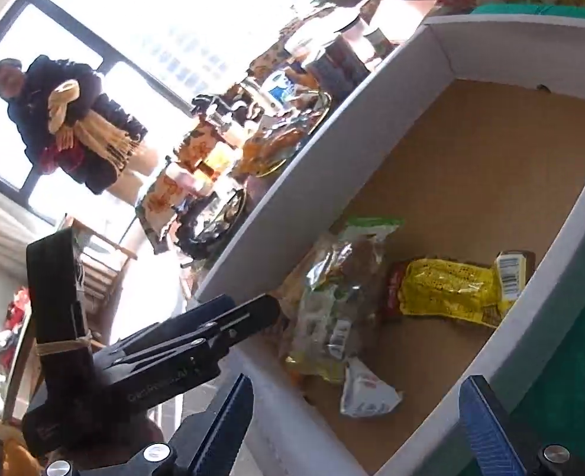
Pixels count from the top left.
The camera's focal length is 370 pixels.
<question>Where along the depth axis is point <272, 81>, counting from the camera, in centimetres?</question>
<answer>92.3 centimetres</answer>
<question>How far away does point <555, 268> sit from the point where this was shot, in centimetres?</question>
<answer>16.1 centimetres</answer>
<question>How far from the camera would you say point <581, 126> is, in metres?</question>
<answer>0.280 metres</answer>
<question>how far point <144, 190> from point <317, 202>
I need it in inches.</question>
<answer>39.7 inches</answer>
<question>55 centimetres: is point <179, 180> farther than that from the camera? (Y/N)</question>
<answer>Y</answer>
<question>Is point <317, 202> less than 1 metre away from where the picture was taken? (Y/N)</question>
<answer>Y</answer>
